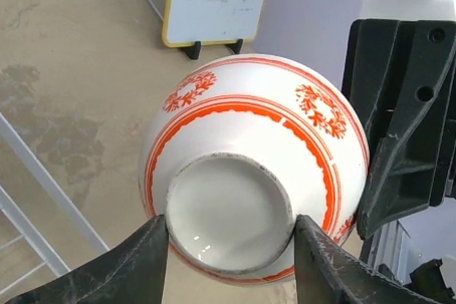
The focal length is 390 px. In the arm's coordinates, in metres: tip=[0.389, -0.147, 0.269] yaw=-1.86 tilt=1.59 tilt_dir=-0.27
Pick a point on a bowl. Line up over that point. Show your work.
Bowl: at (256, 144)
Spot straight below the gripper: (232, 224)
Error right in the picture ≈ -0.011 m (measured parallel to the ground, though from here the point appears right of the landing spot)
Error up in the picture ≈ 0.016 m
Picture right, in the arm's axes = (cos(yaw), sin(yaw)) = (cos(-1.86), sin(-1.86)) = (-0.285, -0.958)
Picture up, in the arm's axes = (-sin(yaw), cos(yaw)) = (0.958, -0.285)
Move = error right * picture right + error up * picture up = -0.011 * (-0.285, -0.958) + 0.016 * (0.958, -0.285) = (0.018, 0.006) m
Target = tip + move = (0.389, -0.147) + (0.018, 0.006) = (0.407, -0.141) m
Length of the move = sqrt(0.018^2 + 0.006^2) = 0.019 m
Lined up before the move (within 0.02 m)? 0.019 < 0.02, so yes
